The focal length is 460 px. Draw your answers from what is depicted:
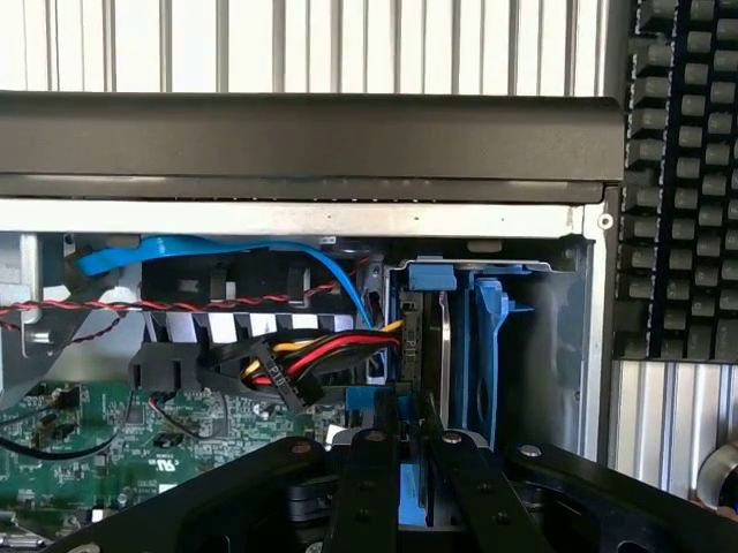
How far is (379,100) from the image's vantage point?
15.0 centimetres

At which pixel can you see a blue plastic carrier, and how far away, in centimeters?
(491, 334), 18.7 centimeters

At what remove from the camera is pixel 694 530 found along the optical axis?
0.243ft

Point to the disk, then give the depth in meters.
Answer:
[445,346], 0.170 meters

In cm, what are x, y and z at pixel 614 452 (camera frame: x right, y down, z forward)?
(18.1, 12.6, 33.2)

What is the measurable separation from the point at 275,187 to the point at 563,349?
0.126m

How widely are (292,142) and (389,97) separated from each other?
0.036m

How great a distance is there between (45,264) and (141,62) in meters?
0.223

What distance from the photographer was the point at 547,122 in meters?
0.146

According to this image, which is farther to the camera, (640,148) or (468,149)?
(640,148)

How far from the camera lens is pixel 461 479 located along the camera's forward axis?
86 mm

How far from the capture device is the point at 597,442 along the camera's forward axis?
156 mm

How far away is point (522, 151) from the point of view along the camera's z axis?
14.5 centimetres

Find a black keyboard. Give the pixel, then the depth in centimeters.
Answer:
(680, 172), 28.2 centimeters

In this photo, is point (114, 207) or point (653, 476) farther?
point (653, 476)

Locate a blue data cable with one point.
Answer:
(230, 250)

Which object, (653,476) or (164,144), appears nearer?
(164,144)

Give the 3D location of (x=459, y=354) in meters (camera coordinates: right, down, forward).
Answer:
(0.041, 0.032, 0.203)

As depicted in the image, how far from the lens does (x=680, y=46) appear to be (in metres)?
0.283

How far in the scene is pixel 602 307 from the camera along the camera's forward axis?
15.1 cm
